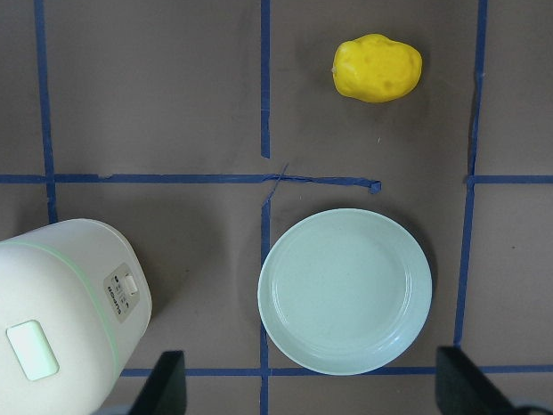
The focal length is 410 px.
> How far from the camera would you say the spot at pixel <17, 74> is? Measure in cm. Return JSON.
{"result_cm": 45.1}
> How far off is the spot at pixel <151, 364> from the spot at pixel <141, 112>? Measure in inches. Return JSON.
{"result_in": 12.0}
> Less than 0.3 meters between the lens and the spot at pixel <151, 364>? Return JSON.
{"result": false}
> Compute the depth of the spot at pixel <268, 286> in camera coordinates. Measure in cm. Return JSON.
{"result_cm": 47.5}
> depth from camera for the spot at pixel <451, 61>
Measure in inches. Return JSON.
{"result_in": 17.9}
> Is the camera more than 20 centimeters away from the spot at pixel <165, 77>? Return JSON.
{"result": true}
